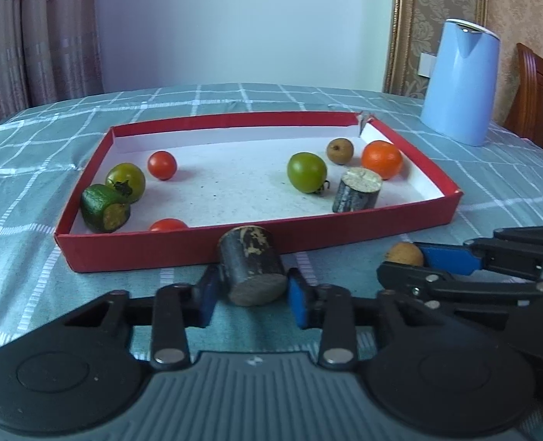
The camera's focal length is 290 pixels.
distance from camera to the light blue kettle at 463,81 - 39.0 centimeters
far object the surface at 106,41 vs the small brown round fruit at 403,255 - The surface at 106,41
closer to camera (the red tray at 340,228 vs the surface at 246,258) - The surface at 246,258
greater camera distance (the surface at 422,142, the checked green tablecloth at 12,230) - The surface at 422,142
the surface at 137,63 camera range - 100.8 centimeters
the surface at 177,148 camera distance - 29.7 centimeters
